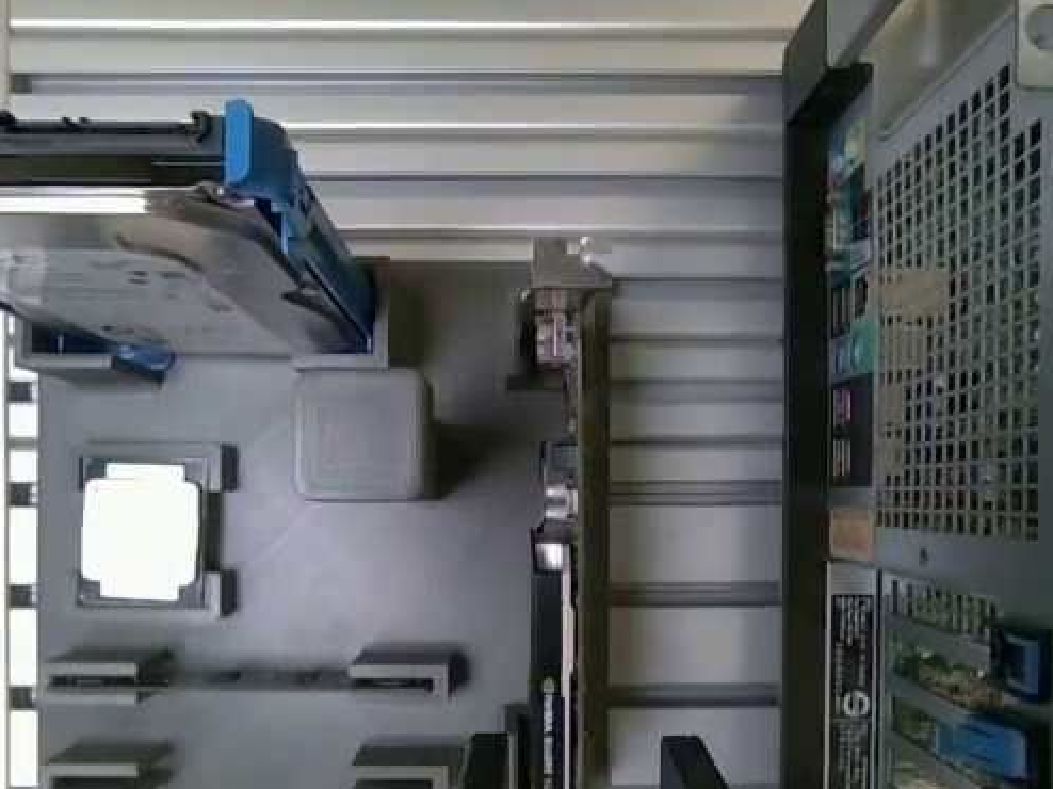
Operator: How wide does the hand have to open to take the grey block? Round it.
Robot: About 3 centimeters.
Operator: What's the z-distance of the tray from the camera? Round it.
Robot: About 32 centimeters.
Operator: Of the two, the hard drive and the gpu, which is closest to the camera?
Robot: The hard drive.
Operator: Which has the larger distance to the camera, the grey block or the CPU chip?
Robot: The CPU chip.
